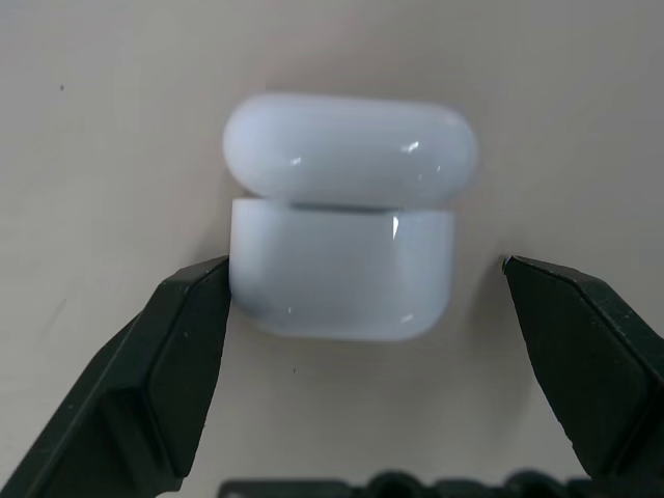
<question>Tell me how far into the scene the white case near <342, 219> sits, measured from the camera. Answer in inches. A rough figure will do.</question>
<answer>3 in.</answer>
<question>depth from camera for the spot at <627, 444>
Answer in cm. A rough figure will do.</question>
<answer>6 cm.</answer>
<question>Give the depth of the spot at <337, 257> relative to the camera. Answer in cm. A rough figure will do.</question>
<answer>8 cm.</answer>
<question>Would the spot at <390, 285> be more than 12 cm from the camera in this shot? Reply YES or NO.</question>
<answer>NO.</answer>
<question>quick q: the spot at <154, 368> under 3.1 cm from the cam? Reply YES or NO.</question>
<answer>NO.</answer>
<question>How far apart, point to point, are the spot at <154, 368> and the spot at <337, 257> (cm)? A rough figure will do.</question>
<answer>4 cm.</answer>
